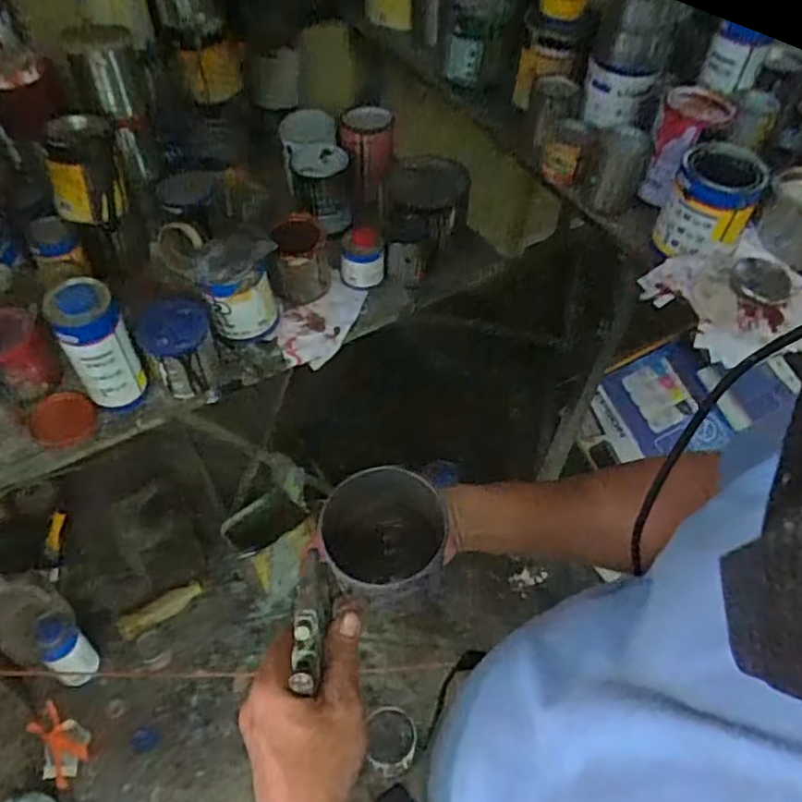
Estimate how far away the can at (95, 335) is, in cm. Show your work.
Opposite edges: (65, 280), (130, 407)
Real span ≈ 19.7 cm
Span in the image = √((130 - 65)² + (407 - 280)²) = 143 px
Focal length ≈ 670 px
Depth = focal length × real span / span in the image = 670 × 19.7 / 143 = 92.3 cm
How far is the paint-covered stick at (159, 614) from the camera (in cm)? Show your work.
Opposite edges: (119, 633), (202, 587)
Real span ≈ 21.3 cm
Span in the image = √((202 - 119)² + (633 - 587)²) = 95 px
Depth = focal length × real span / span in the image = 670 × 21.3 / 95 = 150.2 cm
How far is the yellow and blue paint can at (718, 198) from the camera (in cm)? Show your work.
Opposite edges: (727, 142), (679, 255)
Real span ≈ 16.3 cm
Span in the image = √((727 - 679)² + (255 - 142)²) = 123 px
Depth = focal length × real span / span in the image = 670 × 16.3 / 123 = 88.8 cm
